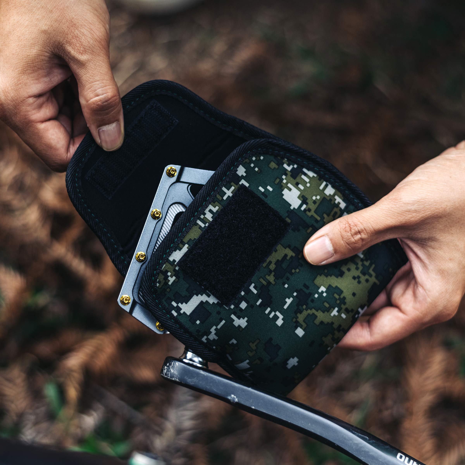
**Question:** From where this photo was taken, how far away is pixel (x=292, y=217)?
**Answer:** 37.9cm.

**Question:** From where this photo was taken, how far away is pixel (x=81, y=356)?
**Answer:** 52.6cm.

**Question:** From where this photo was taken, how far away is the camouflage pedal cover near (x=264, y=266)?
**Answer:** 37.2cm.

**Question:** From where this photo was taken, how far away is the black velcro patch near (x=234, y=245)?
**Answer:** 36.6cm.

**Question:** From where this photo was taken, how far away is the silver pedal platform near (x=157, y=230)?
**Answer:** 37.9cm.

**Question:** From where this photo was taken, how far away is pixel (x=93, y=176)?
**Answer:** 38.2cm.

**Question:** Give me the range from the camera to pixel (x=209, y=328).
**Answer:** 36.6cm.

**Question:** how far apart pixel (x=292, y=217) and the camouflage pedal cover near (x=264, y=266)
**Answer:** 3.6cm.

